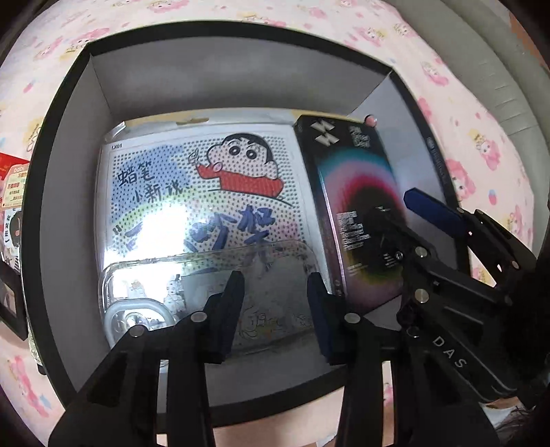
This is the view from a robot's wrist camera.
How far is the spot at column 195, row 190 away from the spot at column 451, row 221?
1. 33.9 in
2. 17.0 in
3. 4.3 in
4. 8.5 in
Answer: 4
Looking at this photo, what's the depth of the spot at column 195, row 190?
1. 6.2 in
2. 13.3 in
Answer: 1
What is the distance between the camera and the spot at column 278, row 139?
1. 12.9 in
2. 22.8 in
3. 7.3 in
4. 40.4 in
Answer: 3
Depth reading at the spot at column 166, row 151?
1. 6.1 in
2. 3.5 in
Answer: 1
